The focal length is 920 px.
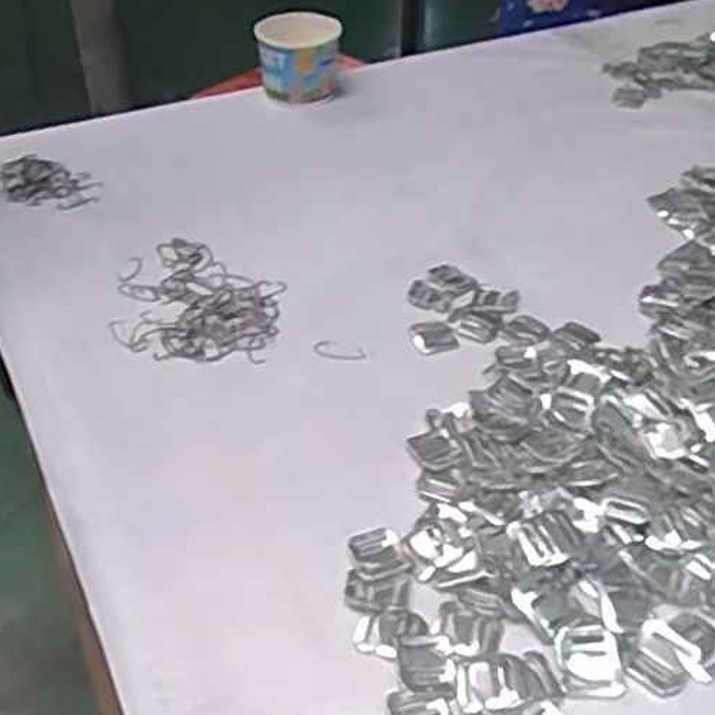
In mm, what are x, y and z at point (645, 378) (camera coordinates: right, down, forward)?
(197, 14, 630)

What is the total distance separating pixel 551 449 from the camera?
1.941 ft

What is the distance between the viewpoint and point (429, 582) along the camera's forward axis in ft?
1.71

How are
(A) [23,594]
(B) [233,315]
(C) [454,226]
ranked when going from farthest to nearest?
(A) [23,594]
(C) [454,226]
(B) [233,315]

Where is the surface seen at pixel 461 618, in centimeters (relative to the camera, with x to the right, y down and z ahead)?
(5.6, 14.1, 50.2)

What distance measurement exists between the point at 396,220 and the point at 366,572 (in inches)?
14.67

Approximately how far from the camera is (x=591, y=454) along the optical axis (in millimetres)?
581

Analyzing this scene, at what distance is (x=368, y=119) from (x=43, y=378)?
0.47 metres

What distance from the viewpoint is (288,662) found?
0.48 m

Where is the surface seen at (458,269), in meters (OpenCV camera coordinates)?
(0.082, -0.071, 0.744)

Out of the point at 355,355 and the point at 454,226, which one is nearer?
the point at 355,355

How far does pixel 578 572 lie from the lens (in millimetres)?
515

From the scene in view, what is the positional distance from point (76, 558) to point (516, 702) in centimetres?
26.5

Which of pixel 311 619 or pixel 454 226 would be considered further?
pixel 454 226

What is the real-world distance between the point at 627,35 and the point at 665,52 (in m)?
0.08

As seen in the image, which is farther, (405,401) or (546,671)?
(405,401)

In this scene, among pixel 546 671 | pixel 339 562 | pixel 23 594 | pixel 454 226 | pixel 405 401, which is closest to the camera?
pixel 546 671

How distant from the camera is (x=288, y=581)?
20.51 inches

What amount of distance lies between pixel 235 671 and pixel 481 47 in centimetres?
86.3

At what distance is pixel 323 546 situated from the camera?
535 millimetres

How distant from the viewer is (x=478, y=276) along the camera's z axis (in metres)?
0.74

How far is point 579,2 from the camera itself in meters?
1.41

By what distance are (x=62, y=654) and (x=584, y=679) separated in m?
1.12
